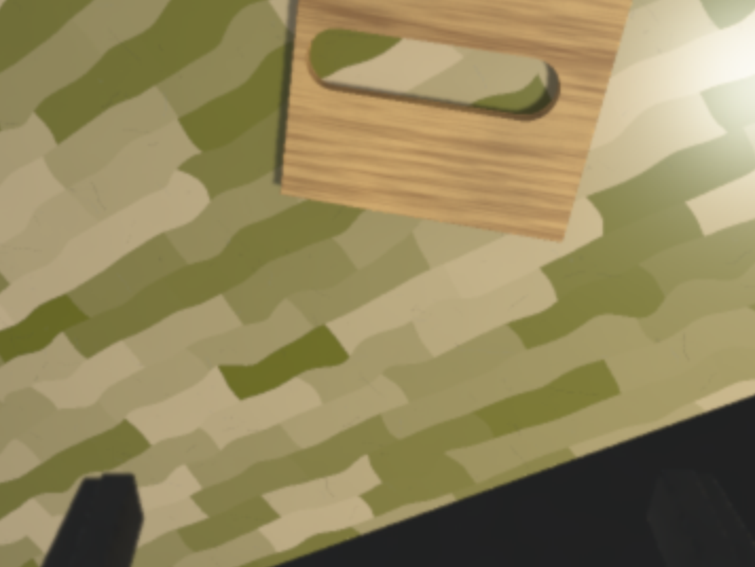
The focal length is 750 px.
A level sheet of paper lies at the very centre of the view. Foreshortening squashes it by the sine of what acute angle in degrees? 60 degrees
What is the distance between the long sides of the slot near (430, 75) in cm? 3cm
